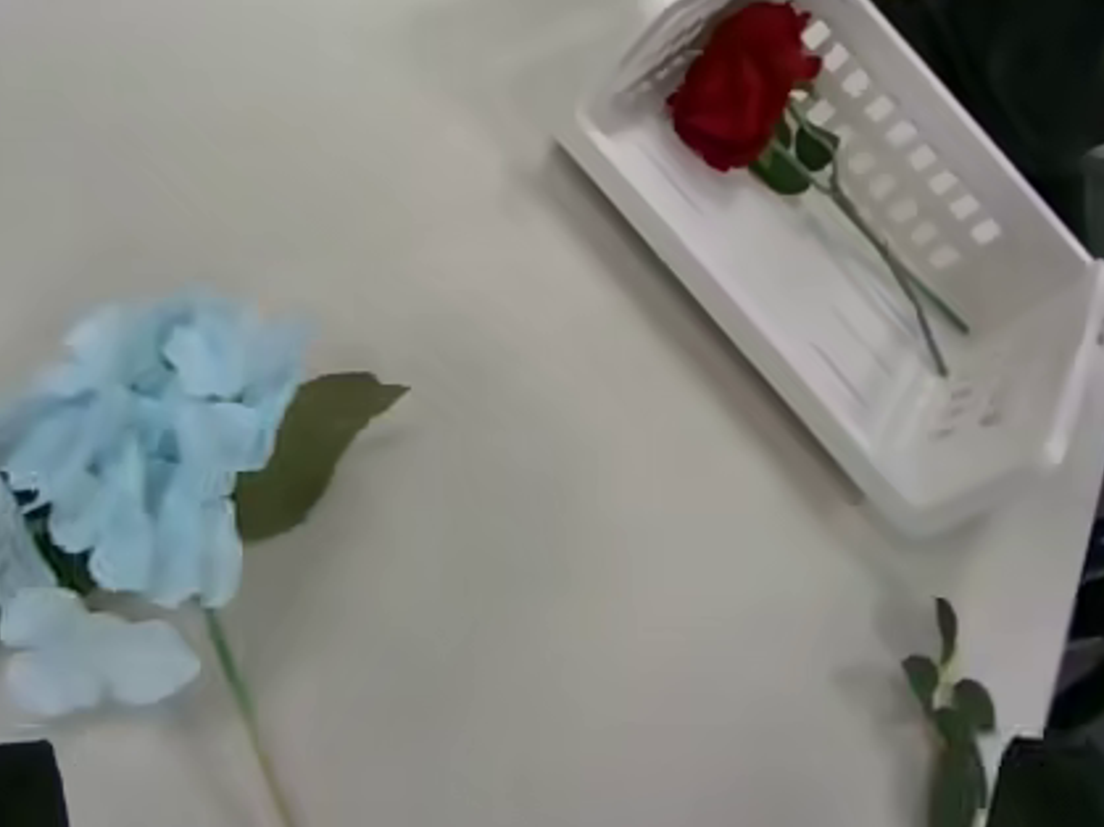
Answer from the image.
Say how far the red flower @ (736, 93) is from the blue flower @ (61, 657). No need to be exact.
The distance is about 54 centimeters.
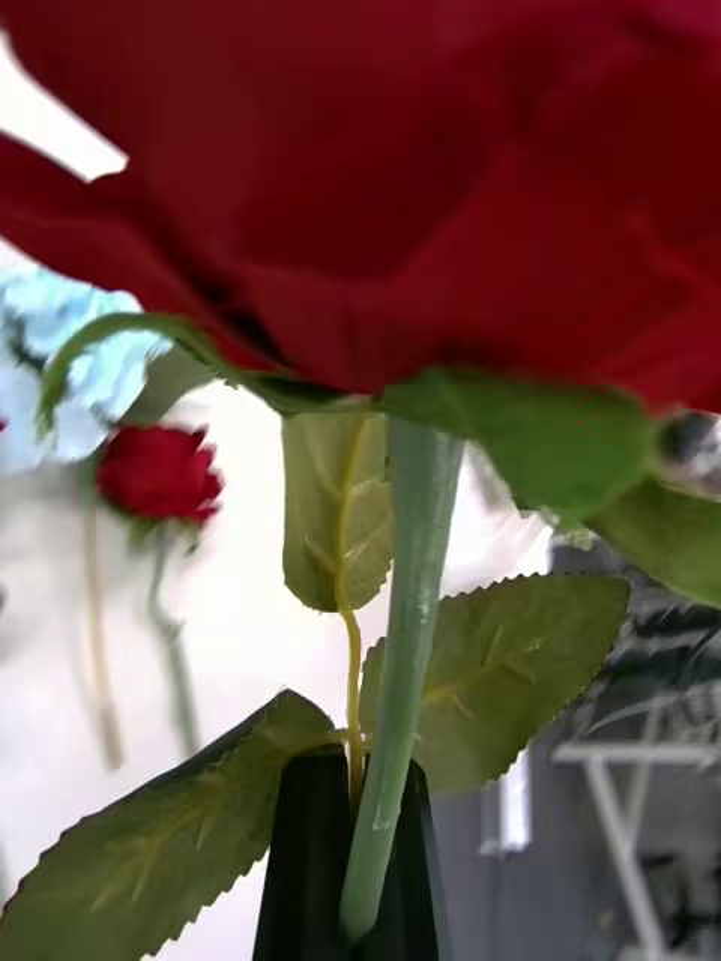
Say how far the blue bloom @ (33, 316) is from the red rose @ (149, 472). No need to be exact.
The distance is about 11 centimeters.
